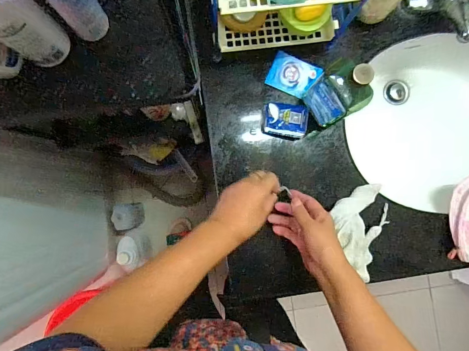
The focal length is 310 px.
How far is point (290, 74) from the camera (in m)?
0.576
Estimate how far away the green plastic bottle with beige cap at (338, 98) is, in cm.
49.5
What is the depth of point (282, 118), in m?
0.553
